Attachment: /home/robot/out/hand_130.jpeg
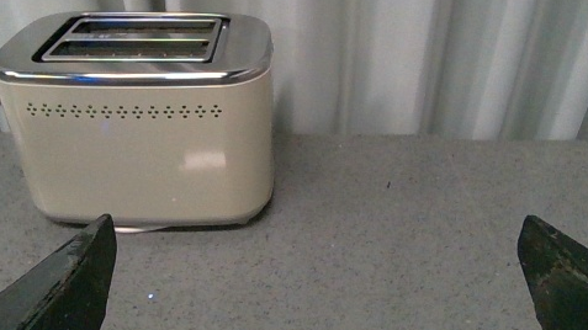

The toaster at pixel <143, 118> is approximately 24 centimetres in width.
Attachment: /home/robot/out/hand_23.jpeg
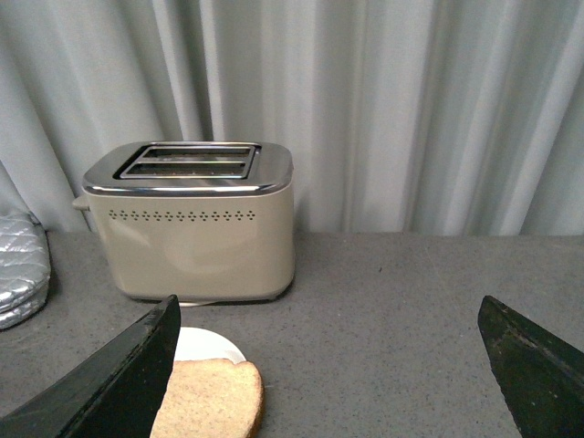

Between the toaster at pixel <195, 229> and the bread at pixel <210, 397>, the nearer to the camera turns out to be the bread.
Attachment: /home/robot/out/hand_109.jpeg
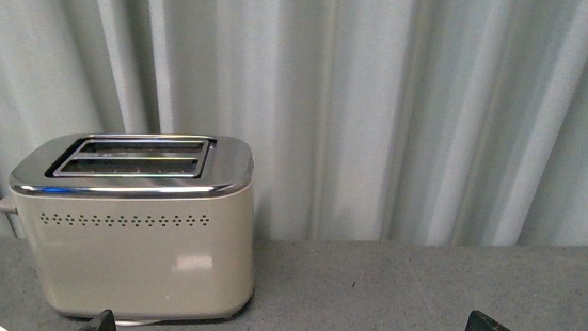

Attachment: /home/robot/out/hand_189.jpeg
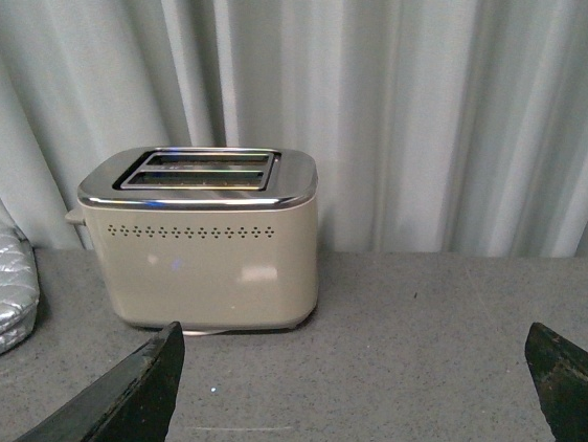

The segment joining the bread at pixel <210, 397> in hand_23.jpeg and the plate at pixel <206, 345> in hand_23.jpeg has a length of 8 centimetres.
